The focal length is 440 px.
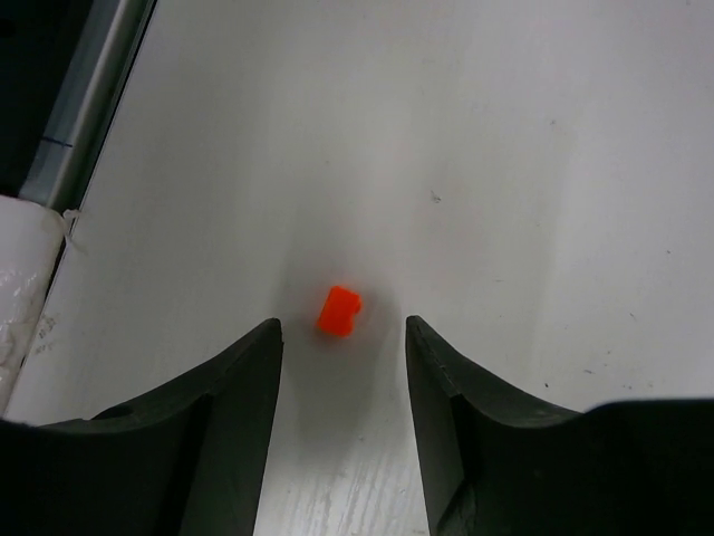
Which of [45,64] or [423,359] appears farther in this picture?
[45,64]

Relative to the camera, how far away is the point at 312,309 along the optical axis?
0.157 meters

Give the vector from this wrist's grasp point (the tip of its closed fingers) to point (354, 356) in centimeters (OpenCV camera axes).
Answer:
(0.3, 1.2, 1.0)

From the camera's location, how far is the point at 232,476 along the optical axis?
0.090 meters

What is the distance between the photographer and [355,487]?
0.511 ft

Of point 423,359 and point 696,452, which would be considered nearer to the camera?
point 696,452

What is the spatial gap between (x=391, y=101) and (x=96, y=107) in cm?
10.4

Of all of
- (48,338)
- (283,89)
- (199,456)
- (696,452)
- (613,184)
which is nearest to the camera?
(696,452)

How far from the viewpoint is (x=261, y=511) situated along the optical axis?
149mm

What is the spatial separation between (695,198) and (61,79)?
0.256 meters

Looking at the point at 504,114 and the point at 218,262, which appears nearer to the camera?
the point at 218,262

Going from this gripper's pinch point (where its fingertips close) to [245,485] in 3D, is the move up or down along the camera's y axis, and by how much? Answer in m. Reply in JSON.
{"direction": "down", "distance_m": 0.029}

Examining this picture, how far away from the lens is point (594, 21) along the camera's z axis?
0.191 m

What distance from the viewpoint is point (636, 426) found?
0.033 metres

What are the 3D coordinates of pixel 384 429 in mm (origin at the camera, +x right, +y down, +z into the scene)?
(9, 57, 159)

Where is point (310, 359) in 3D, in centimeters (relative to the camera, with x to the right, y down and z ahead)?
(-1.7, 3.1, 15.6)

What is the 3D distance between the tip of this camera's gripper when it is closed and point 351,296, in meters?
0.012

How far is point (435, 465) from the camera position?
0.094m

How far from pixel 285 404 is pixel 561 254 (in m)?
0.124

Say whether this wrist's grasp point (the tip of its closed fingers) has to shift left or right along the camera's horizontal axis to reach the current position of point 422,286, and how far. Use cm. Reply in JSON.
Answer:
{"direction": "right", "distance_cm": 2.9}

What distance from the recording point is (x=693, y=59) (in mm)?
201

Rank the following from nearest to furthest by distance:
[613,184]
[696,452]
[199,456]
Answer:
[696,452] → [199,456] → [613,184]

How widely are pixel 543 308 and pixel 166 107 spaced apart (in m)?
0.160

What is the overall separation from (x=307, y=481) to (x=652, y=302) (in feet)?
0.522

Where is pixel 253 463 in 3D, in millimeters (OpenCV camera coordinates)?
(-26, 47, 108)

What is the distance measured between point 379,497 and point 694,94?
22.2cm

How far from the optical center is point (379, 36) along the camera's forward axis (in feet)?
0.557
